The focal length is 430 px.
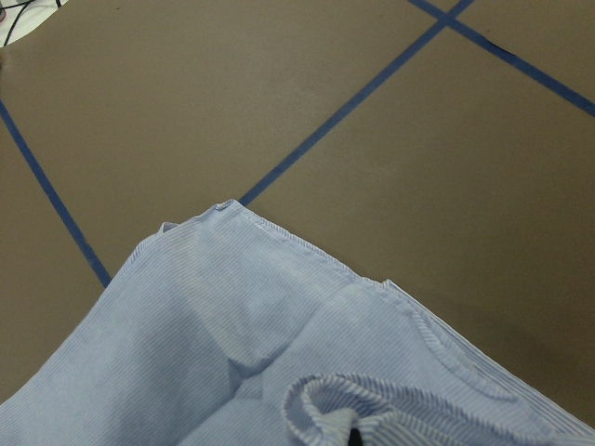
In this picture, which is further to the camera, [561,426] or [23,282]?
[23,282]

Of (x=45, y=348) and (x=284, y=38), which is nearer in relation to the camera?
(x=45, y=348)

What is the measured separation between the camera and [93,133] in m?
0.460

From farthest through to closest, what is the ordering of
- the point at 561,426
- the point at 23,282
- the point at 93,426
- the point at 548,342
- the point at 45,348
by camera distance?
the point at 23,282, the point at 45,348, the point at 93,426, the point at 548,342, the point at 561,426

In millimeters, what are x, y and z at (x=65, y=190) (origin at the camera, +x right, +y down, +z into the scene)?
(-240, -32, 442)

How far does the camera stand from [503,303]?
30.2 cm

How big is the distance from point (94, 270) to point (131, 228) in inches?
2.02

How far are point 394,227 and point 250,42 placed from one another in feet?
0.829

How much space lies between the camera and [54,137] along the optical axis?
18.62 inches

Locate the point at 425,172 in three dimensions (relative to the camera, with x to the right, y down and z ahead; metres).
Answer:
(0.103, -0.040, 0.350)

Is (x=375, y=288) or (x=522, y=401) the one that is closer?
(x=522, y=401)

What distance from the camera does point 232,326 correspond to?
0.342 metres

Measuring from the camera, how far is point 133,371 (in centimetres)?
35.2

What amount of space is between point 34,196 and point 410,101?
0.389 m

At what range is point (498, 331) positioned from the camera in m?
0.297

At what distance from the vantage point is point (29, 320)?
397 millimetres

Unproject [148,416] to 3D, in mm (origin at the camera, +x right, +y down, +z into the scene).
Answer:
(-117, 152, 335)

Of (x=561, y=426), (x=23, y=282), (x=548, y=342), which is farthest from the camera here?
(x=23, y=282)

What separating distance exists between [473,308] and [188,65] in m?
0.367

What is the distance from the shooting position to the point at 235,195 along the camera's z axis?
38.7 centimetres

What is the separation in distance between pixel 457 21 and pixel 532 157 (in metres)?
0.150

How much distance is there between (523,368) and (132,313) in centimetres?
30.3

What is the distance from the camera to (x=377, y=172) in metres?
0.361
